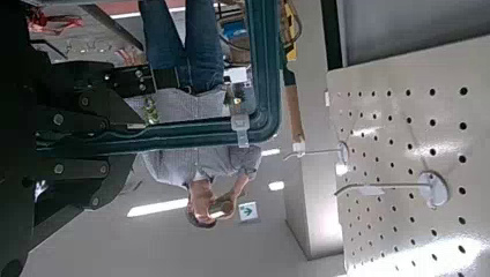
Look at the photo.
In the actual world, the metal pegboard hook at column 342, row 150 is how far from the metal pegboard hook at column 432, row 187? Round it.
roughly 7in
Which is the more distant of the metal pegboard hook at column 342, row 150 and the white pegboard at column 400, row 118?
the metal pegboard hook
